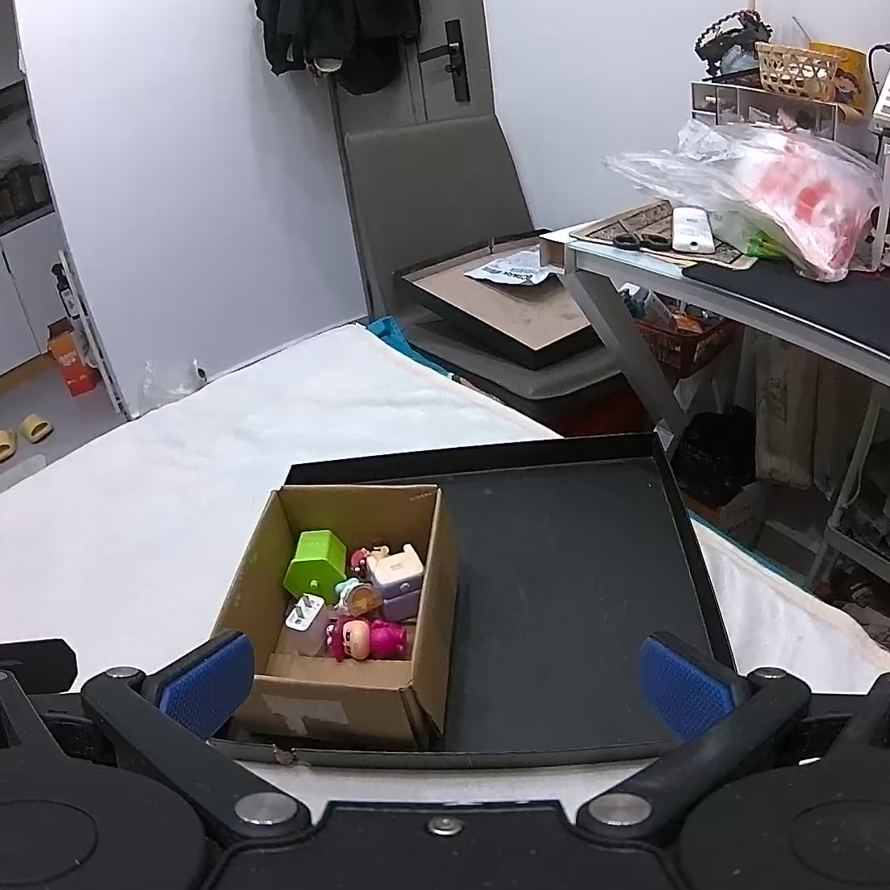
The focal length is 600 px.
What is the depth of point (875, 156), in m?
0.542
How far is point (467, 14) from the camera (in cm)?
102.0
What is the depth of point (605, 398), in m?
0.945
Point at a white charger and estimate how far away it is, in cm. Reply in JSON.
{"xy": [305, 616], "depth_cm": 46.6}
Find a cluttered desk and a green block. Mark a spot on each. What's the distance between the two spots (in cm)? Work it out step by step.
Cluttered desk: pixel (872, 306), depth ≈ 42.4 cm
Green block: pixel (315, 564), depth ≈ 50.0 cm
Difference in the image plane ≈ 54.6 cm
Depth difference = 50.0 - 42.4 = 7.6 cm
Straight-line distance = sqrt(difference in the image plane^2 + depth difference^2) = sqrt(54.6^2 + 7.6^2) = 55.1 cm
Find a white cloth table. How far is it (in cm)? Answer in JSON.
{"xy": [122, 507], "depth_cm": 70.2}
